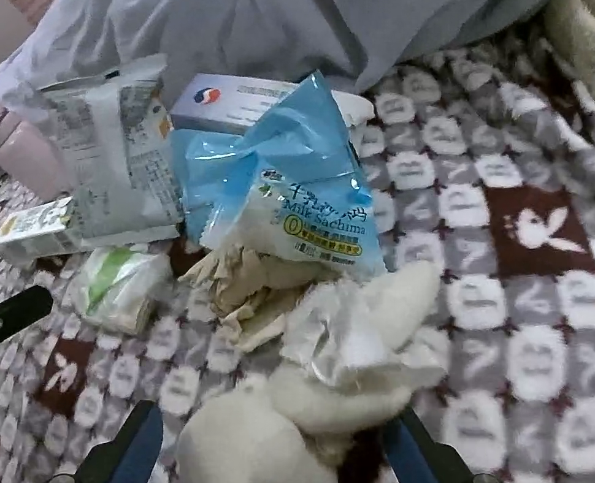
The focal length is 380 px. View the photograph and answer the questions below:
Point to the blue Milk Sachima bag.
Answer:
[295, 182]

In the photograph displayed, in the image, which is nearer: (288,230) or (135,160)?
(288,230)

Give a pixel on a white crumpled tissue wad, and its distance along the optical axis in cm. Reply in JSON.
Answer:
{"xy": [264, 458], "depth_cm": 9.6}

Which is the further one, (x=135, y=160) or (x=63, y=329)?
(x=63, y=329)

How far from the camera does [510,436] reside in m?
0.104

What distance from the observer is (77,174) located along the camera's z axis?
21.6cm

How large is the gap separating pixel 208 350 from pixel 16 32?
5.917 ft

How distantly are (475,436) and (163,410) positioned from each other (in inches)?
5.90

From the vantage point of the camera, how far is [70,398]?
0.202 m

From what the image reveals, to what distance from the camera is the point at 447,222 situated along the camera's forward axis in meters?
0.175

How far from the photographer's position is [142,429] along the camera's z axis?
91 millimetres

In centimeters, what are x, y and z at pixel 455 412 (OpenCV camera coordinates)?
(5.8, 5.8, 11.6)

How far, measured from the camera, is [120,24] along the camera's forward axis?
26.2cm

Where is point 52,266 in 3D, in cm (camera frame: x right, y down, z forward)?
(-23.6, 1.6, 31.2)

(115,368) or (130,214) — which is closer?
(115,368)

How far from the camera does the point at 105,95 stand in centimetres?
19.8

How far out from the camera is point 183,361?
18.9 cm

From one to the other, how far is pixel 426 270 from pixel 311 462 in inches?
3.10

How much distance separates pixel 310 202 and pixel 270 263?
0.033 metres
